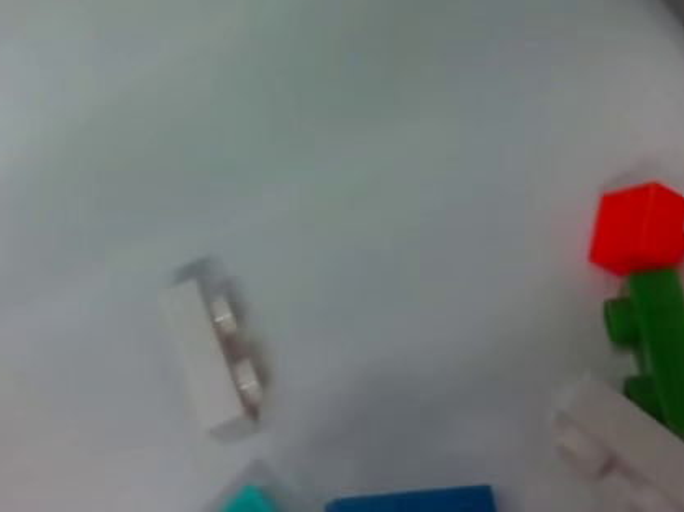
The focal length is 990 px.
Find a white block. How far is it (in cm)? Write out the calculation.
Pixel: (222, 412)
Endpoints: (190, 281), (237, 433)
Span in the image = sqrt((237 - 190)^2 + (433 - 281)^2) = 159 px
Actual span ≈ 3.4 cm
Distance = focal length * actual span / span in the image = 990 * 3.4 / 159 = 21.2 cm
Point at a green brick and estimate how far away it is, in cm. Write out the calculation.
Pixel: (648, 322)
Endpoints: (634, 273), (681, 435)
Span in the image = sqrt((681 - 634)^2 + (435 - 273)^2) = 169 px
Actual span ≈ 3.2 cm
Distance = focal length * actual span / span in the image = 990 * 3.2 / 169 = 18.7 cm
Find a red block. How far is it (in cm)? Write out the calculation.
Pixel: (638, 233)
Endpoints: (638, 187), (638, 271)
Span in the image = 271 - 187 = 84 px
Actual span ≈ 1.7 cm
Distance = focal length * actual span / span in the image = 990 * 1.7 / 84 = 20.0 cm
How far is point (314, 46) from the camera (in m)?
0.254
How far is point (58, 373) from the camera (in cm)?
23.2
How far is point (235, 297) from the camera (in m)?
0.231
